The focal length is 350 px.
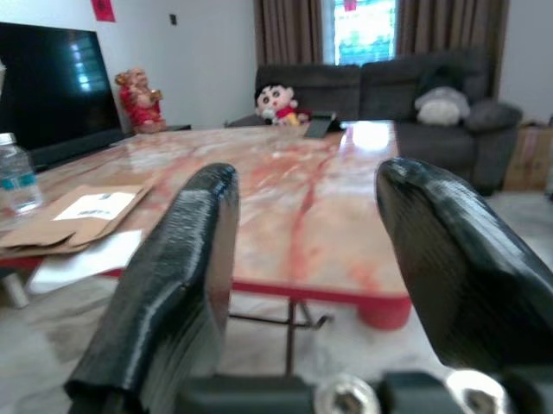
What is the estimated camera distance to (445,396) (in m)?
0.061

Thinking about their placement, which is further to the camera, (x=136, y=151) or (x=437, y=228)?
(x=136, y=151)

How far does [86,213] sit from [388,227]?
558 millimetres

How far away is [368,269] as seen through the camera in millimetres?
357

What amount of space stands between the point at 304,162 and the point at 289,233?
31.3 centimetres

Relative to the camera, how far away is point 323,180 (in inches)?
24.02

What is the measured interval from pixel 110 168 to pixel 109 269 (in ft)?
1.742

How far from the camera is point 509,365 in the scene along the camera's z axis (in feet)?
0.228

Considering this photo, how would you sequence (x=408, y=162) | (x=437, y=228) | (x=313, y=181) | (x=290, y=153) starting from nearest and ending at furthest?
(x=437, y=228)
(x=408, y=162)
(x=313, y=181)
(x=290, y=153)

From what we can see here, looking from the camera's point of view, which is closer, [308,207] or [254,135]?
[308,207]

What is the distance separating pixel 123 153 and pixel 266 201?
0.642 m

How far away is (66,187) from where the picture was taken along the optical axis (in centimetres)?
74.8

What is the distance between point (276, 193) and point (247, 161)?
0.231m

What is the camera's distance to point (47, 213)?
22.33 inches

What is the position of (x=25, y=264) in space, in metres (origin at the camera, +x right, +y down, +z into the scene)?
(-0.316, 0.078, 0.452)

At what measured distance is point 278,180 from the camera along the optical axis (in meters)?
0.633

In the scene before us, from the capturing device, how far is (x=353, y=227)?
443mm

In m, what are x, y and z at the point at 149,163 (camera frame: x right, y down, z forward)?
(-0.303, -0.099, 0.869)

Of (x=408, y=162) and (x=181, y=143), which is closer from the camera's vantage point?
(x=408, y=162)

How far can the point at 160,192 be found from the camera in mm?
642

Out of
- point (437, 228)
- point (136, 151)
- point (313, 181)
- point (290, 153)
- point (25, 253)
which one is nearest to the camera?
point (437, 228)

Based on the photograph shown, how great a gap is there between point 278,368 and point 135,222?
805mm

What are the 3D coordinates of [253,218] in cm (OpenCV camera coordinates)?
(-2.6, 2.2, 49.6)
